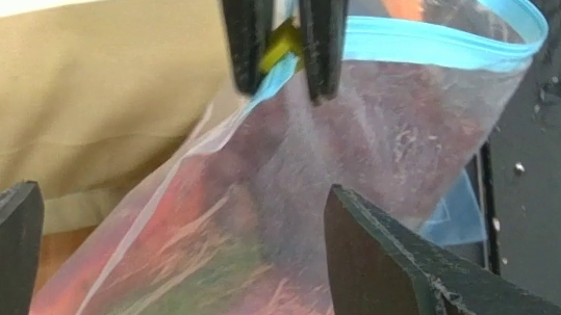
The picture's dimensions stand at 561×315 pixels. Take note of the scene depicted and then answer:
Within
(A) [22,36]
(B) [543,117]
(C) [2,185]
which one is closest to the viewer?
(A) [22,36]

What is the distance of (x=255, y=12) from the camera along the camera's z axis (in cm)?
13.9

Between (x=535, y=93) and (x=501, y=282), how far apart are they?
0.442 metres

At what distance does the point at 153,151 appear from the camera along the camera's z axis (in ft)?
1.238

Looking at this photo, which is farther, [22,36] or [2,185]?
[2,185]

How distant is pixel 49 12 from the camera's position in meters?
0.336

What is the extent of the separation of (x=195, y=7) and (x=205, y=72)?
3.5 cm

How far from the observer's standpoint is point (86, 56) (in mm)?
347

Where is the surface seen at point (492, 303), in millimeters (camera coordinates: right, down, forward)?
(26, 18, 91)

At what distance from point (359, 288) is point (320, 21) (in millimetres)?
53

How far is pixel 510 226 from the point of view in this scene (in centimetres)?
48.1

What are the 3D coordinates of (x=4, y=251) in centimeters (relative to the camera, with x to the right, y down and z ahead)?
(-4.8, 1.6, 11.3)

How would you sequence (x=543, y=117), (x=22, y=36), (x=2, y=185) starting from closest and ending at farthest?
(x=22, y=36) < (x=2, y=185) < (x=543, y=117)

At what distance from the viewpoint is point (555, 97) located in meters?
0.508

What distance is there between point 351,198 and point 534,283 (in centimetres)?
37.1

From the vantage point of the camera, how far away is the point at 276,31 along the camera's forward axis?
0.147 meters

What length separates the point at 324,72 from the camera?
147 mm

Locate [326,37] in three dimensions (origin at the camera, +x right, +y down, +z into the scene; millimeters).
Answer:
(9, -25, 141)

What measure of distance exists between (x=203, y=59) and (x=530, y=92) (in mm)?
265

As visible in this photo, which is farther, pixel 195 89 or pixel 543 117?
pixel 543 117

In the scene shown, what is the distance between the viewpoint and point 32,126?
35.3 centimetres

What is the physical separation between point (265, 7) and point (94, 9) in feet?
0.743
